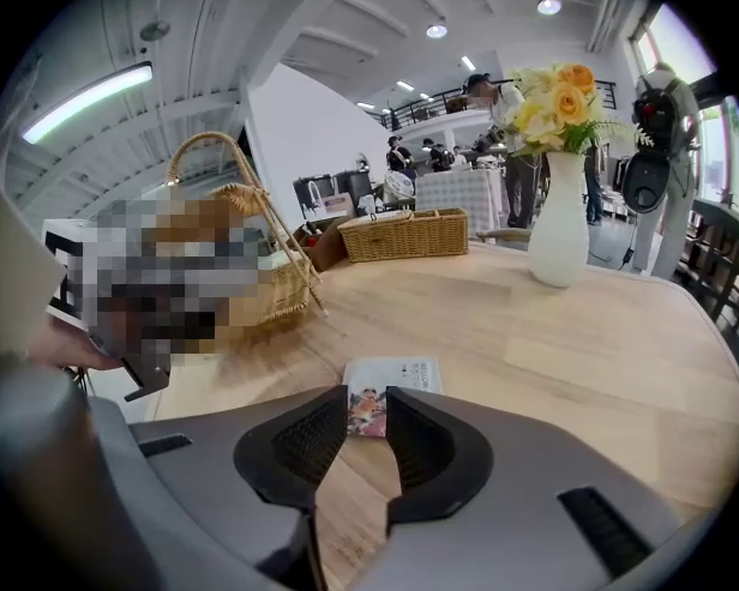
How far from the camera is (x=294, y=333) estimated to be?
270 millimetres

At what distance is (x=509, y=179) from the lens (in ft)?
4.514

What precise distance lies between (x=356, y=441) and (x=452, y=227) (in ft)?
1.337

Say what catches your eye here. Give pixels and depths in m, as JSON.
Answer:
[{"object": "packet", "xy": [402, 379], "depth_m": 0.150}]

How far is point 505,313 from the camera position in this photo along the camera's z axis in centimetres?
20.8

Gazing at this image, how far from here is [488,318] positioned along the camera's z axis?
0.210m

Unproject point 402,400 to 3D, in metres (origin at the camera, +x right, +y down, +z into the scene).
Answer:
(0.018, 0.056, 0.087)

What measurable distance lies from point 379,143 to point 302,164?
262.7 cm

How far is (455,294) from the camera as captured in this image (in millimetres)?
269

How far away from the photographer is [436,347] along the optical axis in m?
0.194

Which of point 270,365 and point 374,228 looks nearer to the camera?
point 270,365

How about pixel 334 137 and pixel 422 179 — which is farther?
pixel 334 137

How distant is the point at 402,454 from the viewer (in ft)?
0.276

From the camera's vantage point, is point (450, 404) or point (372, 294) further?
point (372, 294)

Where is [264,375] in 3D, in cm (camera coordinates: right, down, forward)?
(-13.6, 10.4, 20.5)

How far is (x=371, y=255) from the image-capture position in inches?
18.15

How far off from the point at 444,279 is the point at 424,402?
26.8 centimetres

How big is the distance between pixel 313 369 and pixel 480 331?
204 millimetres
